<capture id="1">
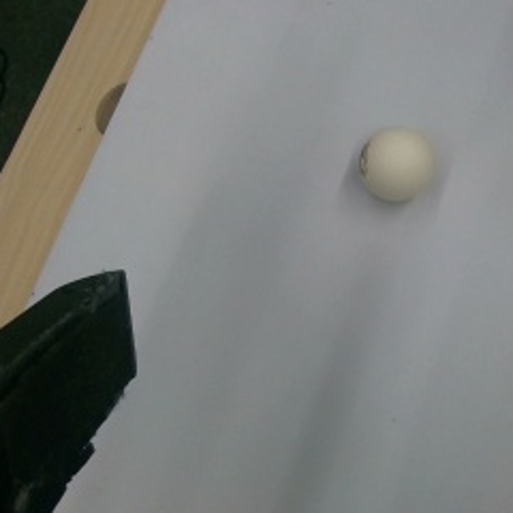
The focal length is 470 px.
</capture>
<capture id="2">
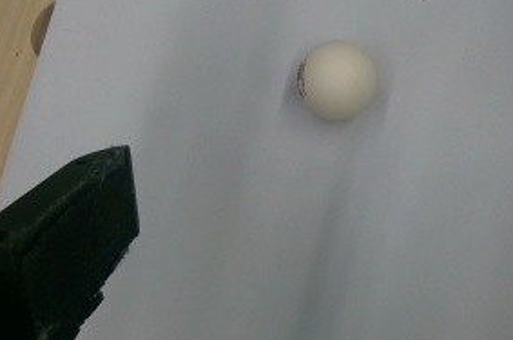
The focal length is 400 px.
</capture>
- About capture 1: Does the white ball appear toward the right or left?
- right
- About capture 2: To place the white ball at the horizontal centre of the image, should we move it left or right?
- left
